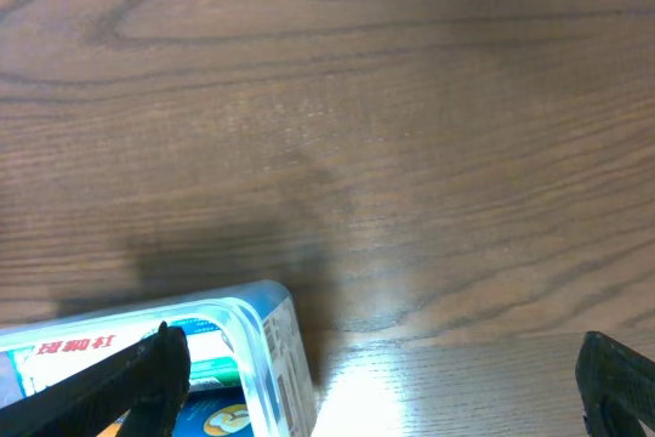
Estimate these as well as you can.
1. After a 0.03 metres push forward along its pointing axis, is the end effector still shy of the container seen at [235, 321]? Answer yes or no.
yes
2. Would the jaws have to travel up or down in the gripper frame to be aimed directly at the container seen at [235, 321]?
down
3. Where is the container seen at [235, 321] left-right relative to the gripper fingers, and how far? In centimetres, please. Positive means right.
-6.9
